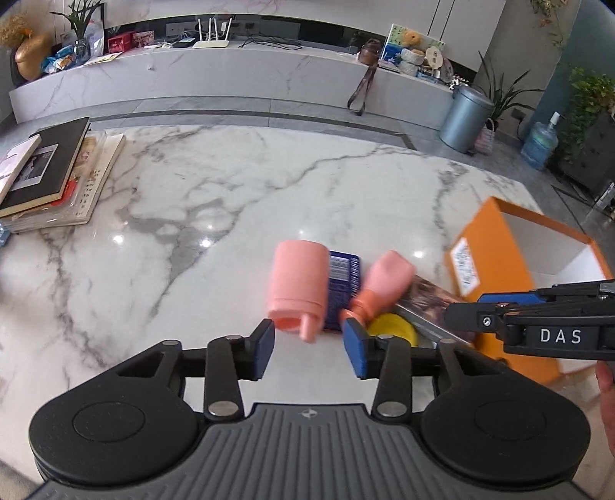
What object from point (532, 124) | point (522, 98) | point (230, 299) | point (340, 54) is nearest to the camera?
point (230, 299)

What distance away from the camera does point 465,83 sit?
4.866ft

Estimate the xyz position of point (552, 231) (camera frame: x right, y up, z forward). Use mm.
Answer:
(358, 37, 306)

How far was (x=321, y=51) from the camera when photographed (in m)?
1.391

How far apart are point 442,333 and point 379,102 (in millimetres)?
1644

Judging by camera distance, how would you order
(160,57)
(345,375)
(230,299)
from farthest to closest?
(160,57)
(230,299)
(345,375)

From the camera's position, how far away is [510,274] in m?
0.233

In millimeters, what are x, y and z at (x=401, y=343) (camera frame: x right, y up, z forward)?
(33, -31, 95)

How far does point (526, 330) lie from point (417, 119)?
1854 millimetres

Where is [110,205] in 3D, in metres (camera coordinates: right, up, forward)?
(-0.269, 0.069, 0.317)

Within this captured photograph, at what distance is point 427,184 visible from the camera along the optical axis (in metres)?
0.467

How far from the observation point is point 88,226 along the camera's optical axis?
291 millimetres

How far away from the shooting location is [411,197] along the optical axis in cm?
43.1

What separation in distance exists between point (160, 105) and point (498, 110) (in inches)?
87.59

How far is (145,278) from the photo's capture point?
0.883ft

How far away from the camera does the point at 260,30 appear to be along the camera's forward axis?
1.334 m

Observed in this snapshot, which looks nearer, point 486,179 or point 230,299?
point 230,299

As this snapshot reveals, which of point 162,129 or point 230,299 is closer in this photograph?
point 230,299

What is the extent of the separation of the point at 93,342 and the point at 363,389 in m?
0.267

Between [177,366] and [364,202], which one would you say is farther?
[364,202]

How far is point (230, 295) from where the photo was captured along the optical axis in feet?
0.913

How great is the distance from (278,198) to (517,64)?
2.338 m

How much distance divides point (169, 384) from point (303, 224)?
0.297 meters
